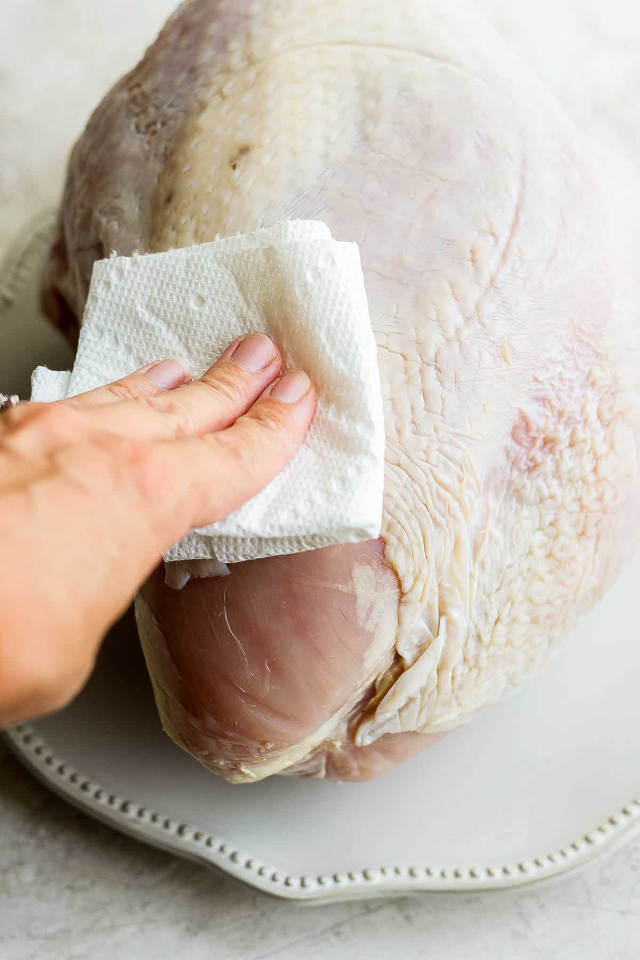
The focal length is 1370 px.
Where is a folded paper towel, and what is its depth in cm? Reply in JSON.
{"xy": [308, 339], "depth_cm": 48.3}
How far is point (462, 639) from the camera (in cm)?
56.6
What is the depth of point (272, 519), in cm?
45.9
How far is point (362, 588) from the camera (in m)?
0.52
